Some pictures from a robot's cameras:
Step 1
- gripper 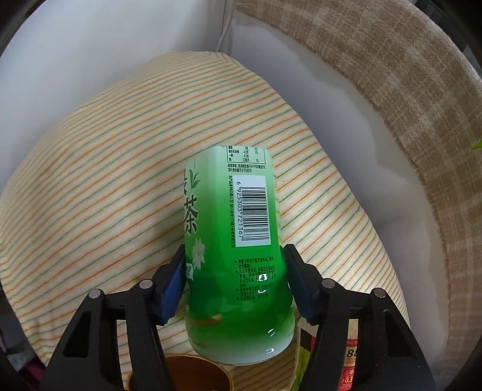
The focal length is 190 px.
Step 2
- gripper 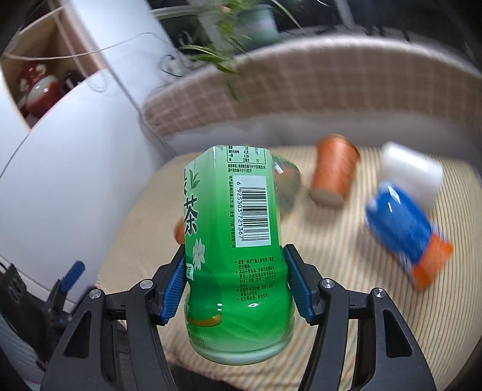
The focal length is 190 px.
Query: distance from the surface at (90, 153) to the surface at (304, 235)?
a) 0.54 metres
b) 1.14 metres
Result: a
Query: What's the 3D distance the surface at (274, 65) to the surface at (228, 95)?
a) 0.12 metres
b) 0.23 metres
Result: a
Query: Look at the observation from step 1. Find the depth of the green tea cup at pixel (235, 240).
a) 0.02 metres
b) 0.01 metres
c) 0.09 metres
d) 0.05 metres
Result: c
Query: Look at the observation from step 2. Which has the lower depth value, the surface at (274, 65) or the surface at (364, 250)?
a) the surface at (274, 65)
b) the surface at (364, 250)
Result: b
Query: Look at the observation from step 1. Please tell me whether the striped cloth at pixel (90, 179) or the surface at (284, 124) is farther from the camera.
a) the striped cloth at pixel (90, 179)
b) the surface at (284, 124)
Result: b
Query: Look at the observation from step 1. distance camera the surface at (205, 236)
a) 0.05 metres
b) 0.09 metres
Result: b
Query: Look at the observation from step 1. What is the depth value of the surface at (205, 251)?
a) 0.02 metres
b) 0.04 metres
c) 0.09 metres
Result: c
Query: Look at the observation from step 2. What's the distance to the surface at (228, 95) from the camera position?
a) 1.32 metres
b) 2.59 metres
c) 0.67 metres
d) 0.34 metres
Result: d
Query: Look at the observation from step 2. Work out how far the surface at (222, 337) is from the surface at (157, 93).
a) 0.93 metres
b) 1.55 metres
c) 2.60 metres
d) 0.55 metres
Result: d
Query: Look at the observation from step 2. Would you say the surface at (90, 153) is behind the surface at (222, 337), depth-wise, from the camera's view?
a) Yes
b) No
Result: a
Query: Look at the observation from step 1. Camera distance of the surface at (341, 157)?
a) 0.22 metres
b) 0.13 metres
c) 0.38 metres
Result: a
